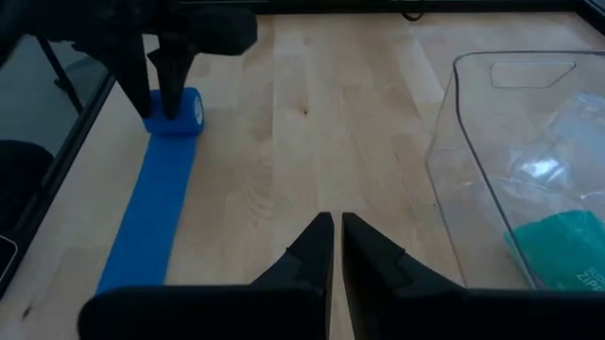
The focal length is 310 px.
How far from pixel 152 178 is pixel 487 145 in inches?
13.69

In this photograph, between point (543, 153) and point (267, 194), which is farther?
point (543, 153)

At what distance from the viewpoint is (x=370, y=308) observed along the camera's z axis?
71 millimetres

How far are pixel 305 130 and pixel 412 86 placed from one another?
159 mm

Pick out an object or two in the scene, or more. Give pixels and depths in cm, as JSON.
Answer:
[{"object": "small roll", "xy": [182, 112], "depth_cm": 30.1}]

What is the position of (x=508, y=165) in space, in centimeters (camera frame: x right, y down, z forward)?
(20.8, -0.5, 31.4)

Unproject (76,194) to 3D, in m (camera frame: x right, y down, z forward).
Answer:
(-0.216, 0.022, 0.287)

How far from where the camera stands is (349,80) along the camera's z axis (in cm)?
39.7

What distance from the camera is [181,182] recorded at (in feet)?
0.972

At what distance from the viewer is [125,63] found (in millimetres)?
259

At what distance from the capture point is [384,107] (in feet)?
1.205

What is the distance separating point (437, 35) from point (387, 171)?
0.289 m

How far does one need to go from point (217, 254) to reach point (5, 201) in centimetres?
18.6

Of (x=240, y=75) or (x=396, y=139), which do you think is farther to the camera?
(x=240, y=75)

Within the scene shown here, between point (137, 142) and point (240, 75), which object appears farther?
point (240, 75)

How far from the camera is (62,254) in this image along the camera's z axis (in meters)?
0.251

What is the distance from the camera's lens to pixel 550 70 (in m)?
0.271

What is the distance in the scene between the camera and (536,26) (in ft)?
1.608
